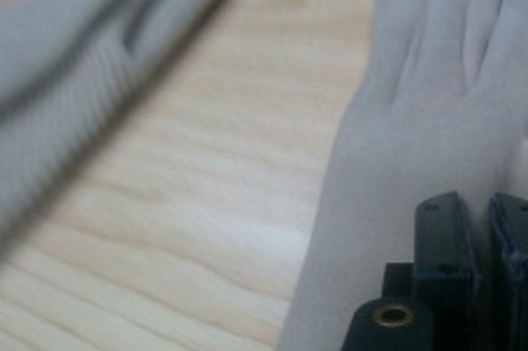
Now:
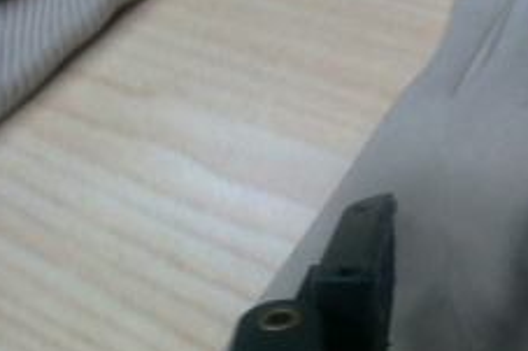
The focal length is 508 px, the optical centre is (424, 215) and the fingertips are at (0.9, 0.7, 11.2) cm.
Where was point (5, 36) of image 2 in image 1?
[7, 148]
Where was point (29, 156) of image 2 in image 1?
[37, 281]
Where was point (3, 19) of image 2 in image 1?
[4, 132]
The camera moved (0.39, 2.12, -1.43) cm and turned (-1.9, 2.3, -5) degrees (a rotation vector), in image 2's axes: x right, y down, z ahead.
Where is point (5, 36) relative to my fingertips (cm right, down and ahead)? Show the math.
Same point in image 1: (7, 148)
Lens distortion: small
With the camera's turn undone = (7, 148) rotated by (1.9, -2.3, 5) degrees = (-22, 90)
Disparity in y = 90 − 36 = 54 px
Pixels from centre = 90 − 215 = -125 px
Depth = (focal length × move down − pixels from centre × move ahead) ÷ disparity = (508 × 2.12 − (-125) × (-1.43)) ÷ 54 = (1076.96 − 178.75) ÷ 54 = 898.21 ÷ 54 = 16.6 cm
Right of the camera ≈ -13.8 cm
Down from the camera ≈ -6.0 cm
From the fingertips = (right, down, depth) − fingertips = (-13.8, -6.0, 16.6) − (0.9, 0.7, 11.2) = (-14.7, -6.7, 5.4) cm
Would closing now pinch that exact spot? no
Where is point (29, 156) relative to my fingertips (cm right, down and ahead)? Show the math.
Same point in image 1: (37, 281)
Lens distortion: small
With the camera's turn undone = (37, 281) rotated by (1.9, -2.3, 5) degrees = (1, 230)
Disparity in y = 230 − 156 = 74 px
Pixels from centre = 230 − 215 = 15 px
Depth = (focal length × move down − pixels from centre × move ahead) ÷ disparity = (508 × 2.12 − 15 × (-1.43)) ÷ 74 = (1076.96 − (-21.45)) ÷ 74 = 1098.41 ÷ 74 = 14.8 cm
Right of the camera ≈ -11.7 cm
Down from the camera ≈ -1.7 cm
From the fingertips = (right, down, depth) − fingertips = (-11.7, -1.7, 14.8) − (0.9, 0.7, 11.2) = (-12.6, -2.4, 3.6) cm
Would closing now pinch that exact spot? no
